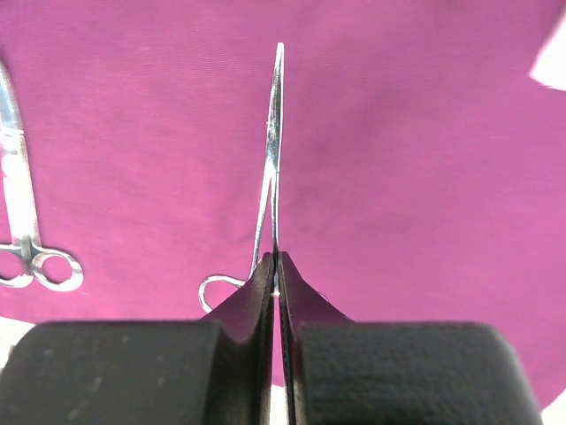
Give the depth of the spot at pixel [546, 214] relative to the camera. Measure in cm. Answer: 21.3 cm
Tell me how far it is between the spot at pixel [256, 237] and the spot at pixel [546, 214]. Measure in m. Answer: 0.183 m
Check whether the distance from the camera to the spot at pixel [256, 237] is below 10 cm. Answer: No
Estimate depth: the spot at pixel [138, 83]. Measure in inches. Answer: 6.6 in
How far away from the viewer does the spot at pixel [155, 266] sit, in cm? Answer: 21.0 cm
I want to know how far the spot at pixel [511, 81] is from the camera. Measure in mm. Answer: 179 mm
